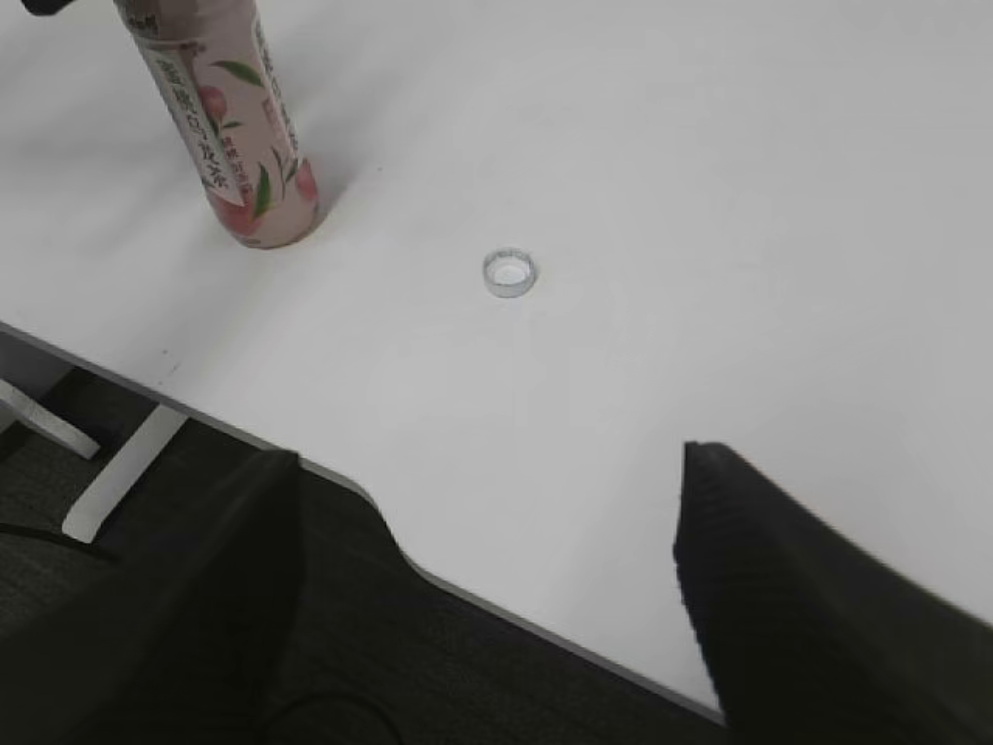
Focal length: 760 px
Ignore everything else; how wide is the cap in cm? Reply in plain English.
The physical width of the cap comes out to 3.2 centimeters.
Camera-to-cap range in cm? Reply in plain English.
The cap lies at roughly 44.2 centimeters from the camera.
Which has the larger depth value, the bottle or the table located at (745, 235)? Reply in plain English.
Ranking the bottle and the table by depth, the farther comes out as the table.
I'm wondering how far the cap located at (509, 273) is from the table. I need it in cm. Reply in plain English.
Straight-line distance, the table to the cap: 14.1 centimeters.
